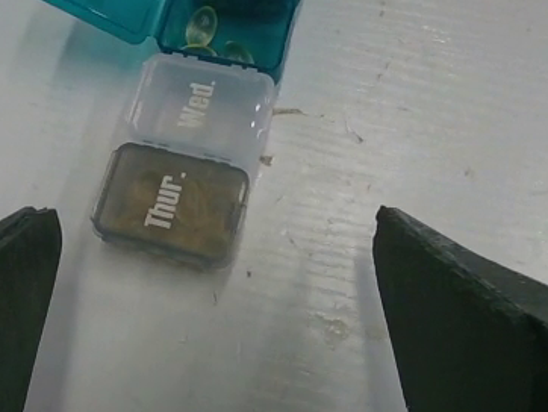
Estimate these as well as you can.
What is the depth value of point (40, 79), in inches? Number only.
Answer: 7.6
Depth reading at point (504, 85), in inches? Number only.
Answer: 7.5
Camera-to-point (323, 84) range, in inches? Number only.
Answer: 7.5
